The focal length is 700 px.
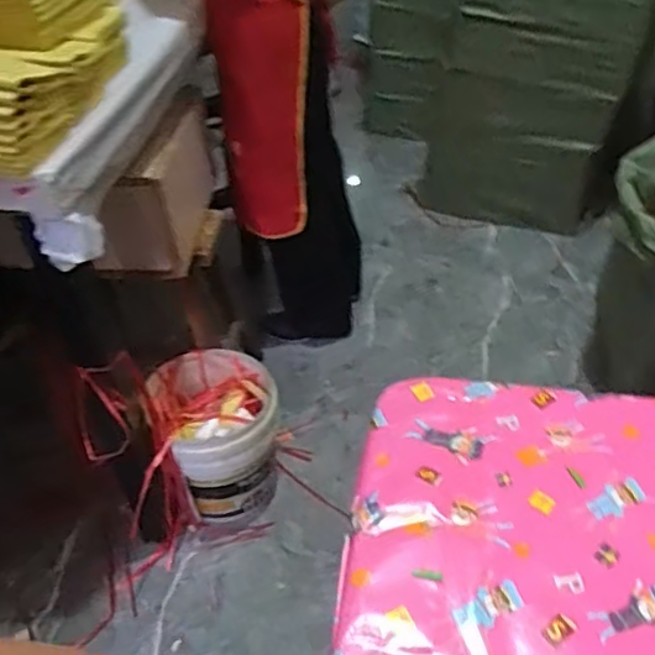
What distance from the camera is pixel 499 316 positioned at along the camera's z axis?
6.382 ft

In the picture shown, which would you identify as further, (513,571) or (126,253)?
(126,253)

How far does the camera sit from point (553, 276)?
6.413ft

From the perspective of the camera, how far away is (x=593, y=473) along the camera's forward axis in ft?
2.064

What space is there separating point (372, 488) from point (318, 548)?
827mm

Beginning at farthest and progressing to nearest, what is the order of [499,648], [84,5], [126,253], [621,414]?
[126,253] > [84,5] > [621,414] > [499,648]

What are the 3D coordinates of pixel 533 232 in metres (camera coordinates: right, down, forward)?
(0.633, -0.288, 2.094)

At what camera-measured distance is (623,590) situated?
1.786 feet

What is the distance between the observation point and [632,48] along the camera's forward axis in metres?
1.693

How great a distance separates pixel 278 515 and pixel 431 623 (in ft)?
3.169

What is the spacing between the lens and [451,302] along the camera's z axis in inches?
79.53

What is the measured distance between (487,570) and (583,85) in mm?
1560

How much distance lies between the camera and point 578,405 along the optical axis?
691 millimetres

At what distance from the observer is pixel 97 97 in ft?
3.251

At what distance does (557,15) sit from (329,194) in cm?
72.8

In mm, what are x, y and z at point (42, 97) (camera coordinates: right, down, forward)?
(-316, -261, 891)

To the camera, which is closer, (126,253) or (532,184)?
(126,253)

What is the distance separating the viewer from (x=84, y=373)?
1.136m

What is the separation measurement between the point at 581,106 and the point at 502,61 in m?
0.252

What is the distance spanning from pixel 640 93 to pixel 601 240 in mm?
448

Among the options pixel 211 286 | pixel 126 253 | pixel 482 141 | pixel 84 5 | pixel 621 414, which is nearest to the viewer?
pixel 621 414

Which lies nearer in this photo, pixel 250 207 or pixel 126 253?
pixel 126 253

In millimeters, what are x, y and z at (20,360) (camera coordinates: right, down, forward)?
(-605, 72, 1553)
